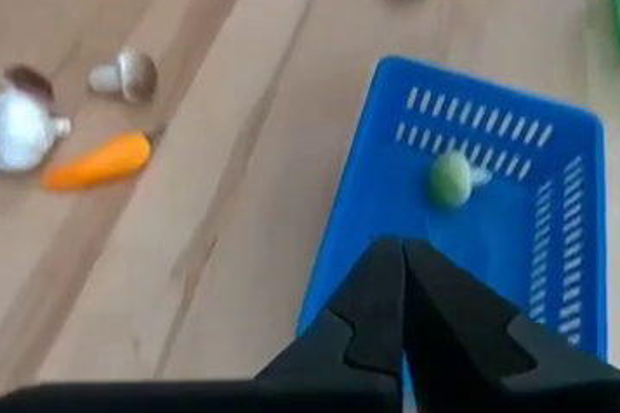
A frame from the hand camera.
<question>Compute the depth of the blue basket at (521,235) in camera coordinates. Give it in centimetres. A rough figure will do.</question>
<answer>About 29 cm.</answer>
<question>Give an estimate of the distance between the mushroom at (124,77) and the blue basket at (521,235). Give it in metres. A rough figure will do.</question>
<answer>About 0.22 m.</answer>
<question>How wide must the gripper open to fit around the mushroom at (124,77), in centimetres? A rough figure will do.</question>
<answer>About 3 cm.</answer>
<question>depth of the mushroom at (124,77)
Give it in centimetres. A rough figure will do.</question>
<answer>About 29 cm.</answer>
